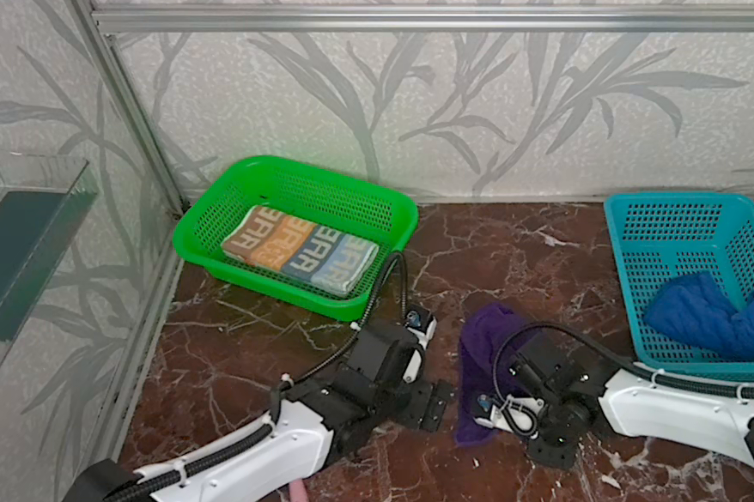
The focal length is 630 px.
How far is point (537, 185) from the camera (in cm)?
126.6
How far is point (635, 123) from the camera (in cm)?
115.7
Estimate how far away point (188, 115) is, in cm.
112.2
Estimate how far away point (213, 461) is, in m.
0.509
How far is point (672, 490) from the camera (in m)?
0.883
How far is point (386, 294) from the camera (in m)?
1.096
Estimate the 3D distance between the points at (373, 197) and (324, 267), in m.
0.154
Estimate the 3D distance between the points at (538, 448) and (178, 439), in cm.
52.7
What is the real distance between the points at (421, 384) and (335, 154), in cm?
56.9
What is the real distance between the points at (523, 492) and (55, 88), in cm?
88.4
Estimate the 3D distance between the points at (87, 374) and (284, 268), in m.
0.346
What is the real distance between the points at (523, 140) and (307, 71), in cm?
40.7
